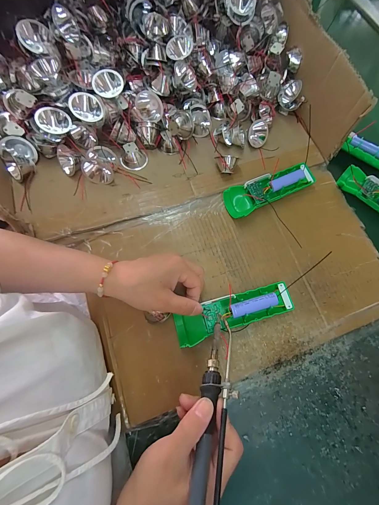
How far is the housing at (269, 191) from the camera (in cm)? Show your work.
Opposite edges: (225, 207), (308, 168)
True size ≈ 15.5 cm
Size in pixels = √((308 - 225)² + (207 - 168)²) = 92 px
Focal length ≈ 240 px
Depth = focal length · true size / size in pixels = 240 · 15.5 / 92 = 40.4 cm
